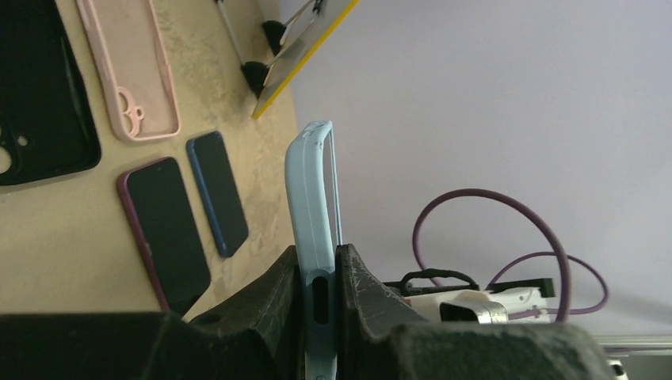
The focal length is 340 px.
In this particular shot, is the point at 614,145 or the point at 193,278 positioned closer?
the point at 193,278

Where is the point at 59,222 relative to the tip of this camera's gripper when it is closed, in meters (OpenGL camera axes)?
(-0.179, 0.006, -0.075)

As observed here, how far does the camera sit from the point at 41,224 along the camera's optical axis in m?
0.212

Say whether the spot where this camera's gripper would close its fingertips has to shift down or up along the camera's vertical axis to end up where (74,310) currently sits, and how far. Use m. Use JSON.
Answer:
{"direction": "down", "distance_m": 0.054}

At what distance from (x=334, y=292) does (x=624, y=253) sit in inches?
33.96

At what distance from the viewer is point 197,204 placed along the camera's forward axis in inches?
14.61

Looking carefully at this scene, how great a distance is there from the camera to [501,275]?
76.5cm

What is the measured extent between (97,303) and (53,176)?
0.095 meters

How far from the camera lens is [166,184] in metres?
0.314

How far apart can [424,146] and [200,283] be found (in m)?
0.550

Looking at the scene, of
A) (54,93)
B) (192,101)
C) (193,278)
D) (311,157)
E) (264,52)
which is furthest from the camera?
(264,52)

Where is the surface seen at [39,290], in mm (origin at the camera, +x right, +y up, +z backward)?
(-186, -60, -207)

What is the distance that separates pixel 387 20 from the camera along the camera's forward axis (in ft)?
2.323

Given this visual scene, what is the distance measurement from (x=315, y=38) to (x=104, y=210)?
0.922ft

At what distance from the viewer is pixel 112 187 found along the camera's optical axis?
0.871ft

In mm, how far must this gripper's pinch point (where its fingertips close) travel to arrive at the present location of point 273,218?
440

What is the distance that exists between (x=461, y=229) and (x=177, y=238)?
0.618 metres

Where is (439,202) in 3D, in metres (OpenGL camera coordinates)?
(0.218, -0.020, -0.756)

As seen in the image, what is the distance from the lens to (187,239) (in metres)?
0.337

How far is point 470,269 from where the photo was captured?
2.571 feet

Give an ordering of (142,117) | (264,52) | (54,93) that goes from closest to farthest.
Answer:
1. (54,93)
2. (142,117)
3. (264,52)

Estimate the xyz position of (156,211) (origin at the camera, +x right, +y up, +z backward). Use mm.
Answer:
(-162, -16, -298)

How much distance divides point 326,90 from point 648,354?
0.897m

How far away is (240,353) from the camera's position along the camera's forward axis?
50mm

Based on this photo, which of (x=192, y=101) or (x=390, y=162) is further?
(x=390, y=162)

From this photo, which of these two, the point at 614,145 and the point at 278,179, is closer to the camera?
the point at 278,179

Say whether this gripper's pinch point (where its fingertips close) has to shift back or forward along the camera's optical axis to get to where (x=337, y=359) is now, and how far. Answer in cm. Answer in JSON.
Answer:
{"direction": "back", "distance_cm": 3.9}
